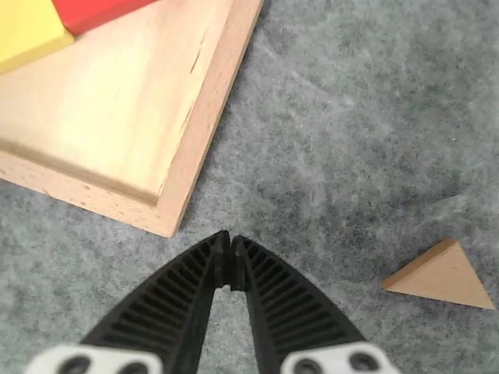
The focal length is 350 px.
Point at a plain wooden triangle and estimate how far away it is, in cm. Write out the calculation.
Position in the image: (440, 276)
Endpoints: (438, 299), (448, 239)
Apparent span = sqrt((448 - 438)^2 + (299 - 239)^2) = 61 px
True span: about 2.4 cm
Distance from the camera = focal length * true span / apparent span = 350 * 2.4 / 61 = 13.8 cm
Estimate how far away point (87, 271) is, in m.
0.14
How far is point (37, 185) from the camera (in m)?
0.13
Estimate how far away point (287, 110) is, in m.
0.14
